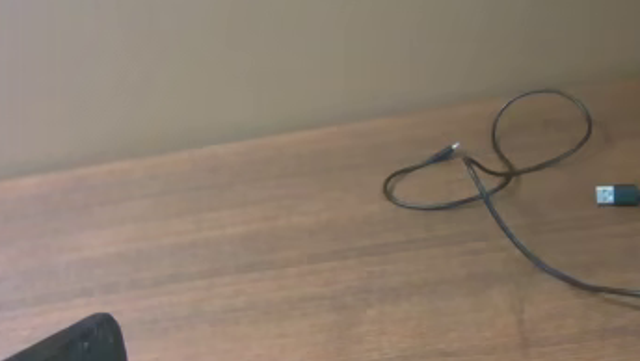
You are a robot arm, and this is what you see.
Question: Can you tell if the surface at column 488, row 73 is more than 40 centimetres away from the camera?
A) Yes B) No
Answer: A)

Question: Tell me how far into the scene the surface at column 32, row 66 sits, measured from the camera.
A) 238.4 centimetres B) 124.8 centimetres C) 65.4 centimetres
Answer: C)

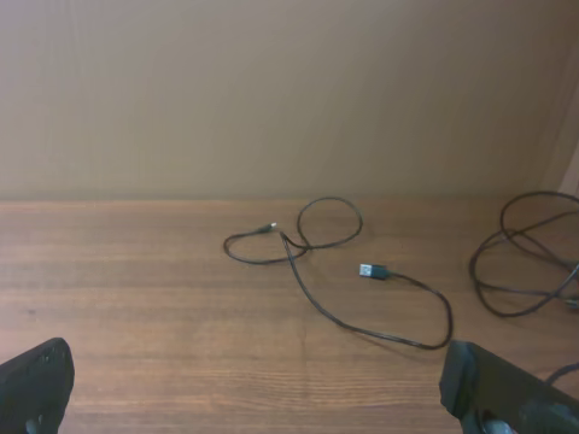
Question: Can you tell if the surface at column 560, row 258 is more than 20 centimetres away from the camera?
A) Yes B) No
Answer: A)

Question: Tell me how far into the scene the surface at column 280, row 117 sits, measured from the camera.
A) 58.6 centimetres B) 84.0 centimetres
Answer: A)

